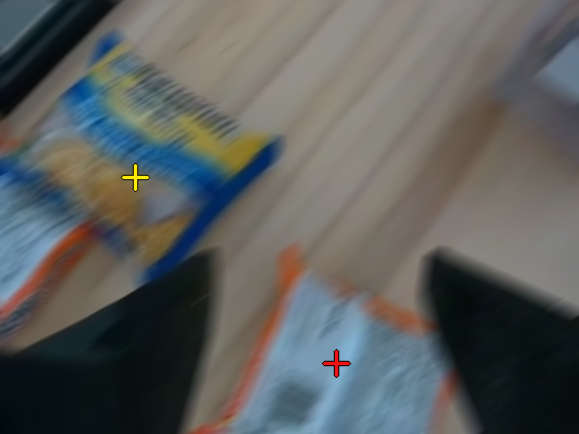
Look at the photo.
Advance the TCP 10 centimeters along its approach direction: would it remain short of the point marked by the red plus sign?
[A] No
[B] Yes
A
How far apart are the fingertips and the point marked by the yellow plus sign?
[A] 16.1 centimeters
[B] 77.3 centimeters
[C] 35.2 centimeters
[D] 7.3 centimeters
A
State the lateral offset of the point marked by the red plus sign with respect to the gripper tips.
1.5 centimeters right
